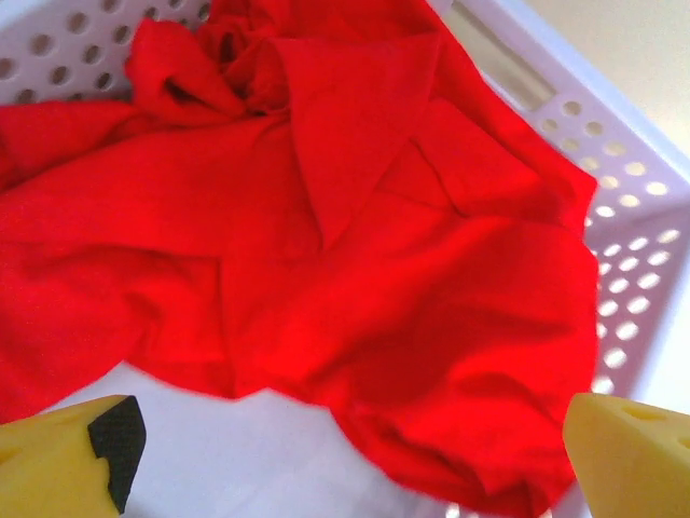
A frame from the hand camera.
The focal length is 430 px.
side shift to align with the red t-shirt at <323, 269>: left by 11mm
